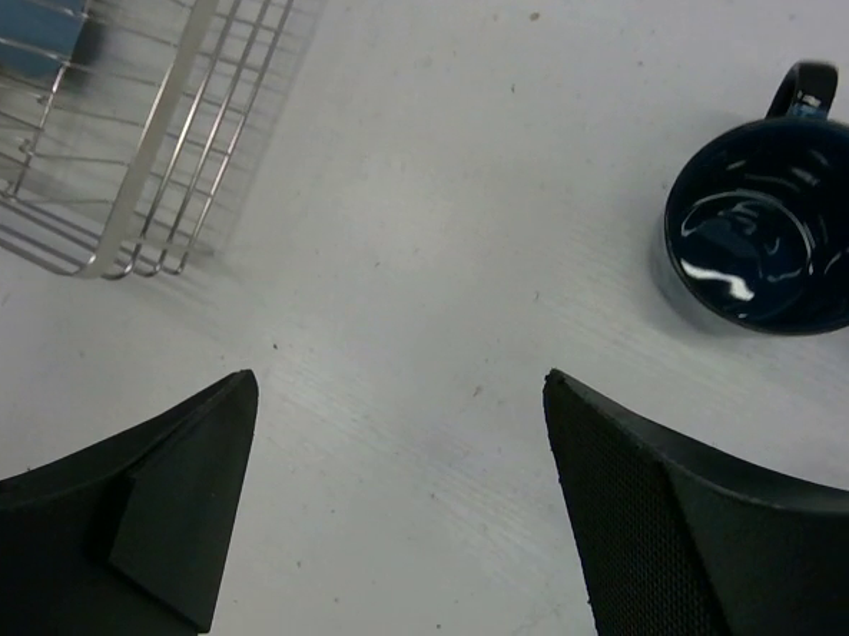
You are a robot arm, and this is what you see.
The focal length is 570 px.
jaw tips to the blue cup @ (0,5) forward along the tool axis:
0.306 metres.
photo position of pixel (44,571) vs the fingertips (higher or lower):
Lower.
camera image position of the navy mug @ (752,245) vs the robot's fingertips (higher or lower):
Higher.
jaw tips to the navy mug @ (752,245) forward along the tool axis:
0.127 metres.
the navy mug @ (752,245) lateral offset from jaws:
0.184 metres to the right.
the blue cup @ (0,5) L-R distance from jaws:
0.266 metres to the left.
